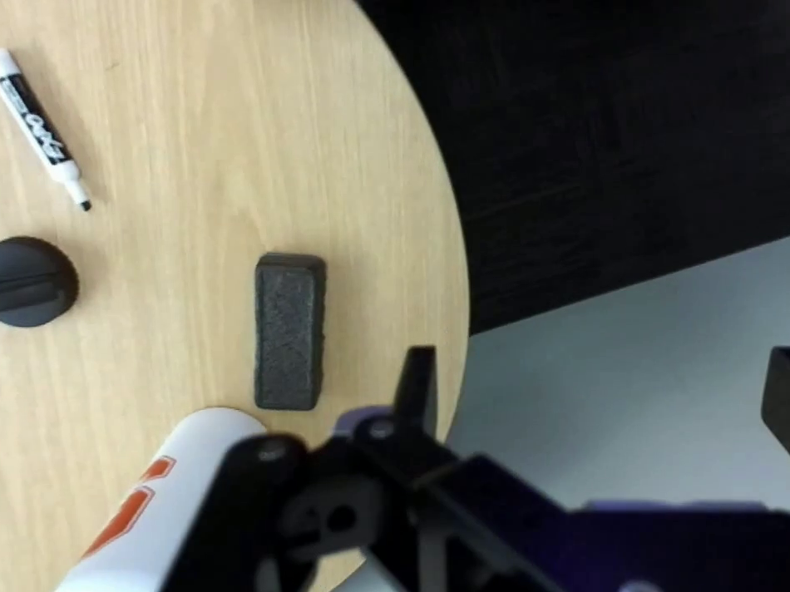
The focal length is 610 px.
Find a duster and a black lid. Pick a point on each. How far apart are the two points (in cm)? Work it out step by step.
Duster: at (288, 332), depth ~ 48.0 cm
Black lid: at (23, 281), depth ~ 43.4 cm
Gap across the image ~ 17.8 cm
Depth gap = 48.0 - 43.4 = 4.6 cm
Straight-line distance = sqrt(gap across the image**2 + depth gap**2) = sqrt(17.8**2 + 4.6**2) = 18.4 cm
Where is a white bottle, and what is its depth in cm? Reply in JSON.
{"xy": [156, 515], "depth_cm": 39.1}
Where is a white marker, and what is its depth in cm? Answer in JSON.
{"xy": [35, 129], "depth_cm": 42.9}
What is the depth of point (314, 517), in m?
0.111
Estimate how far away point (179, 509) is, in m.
0.401
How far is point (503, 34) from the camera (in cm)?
118.4
